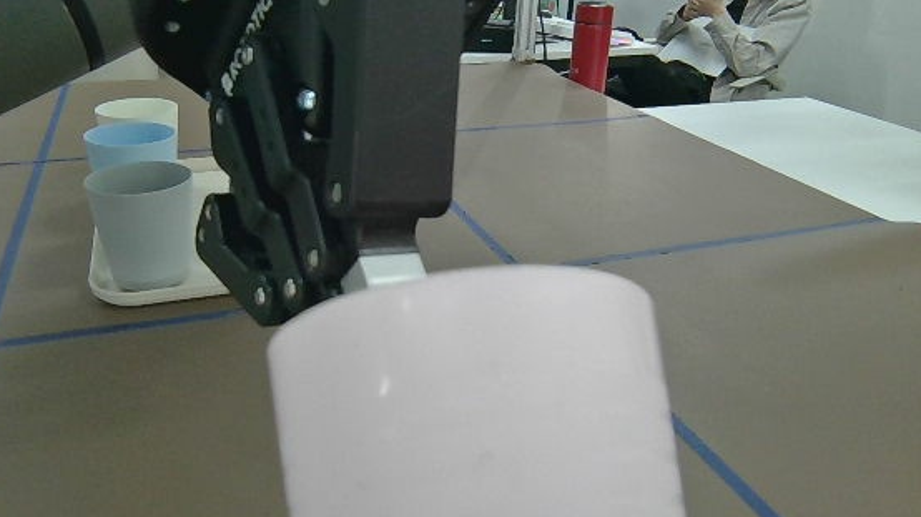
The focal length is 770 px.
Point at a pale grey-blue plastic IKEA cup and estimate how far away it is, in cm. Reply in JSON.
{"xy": [142, 205], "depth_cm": 54.7}
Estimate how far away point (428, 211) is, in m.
0.18
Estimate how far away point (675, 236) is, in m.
0.71
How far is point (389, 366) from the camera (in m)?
0.12
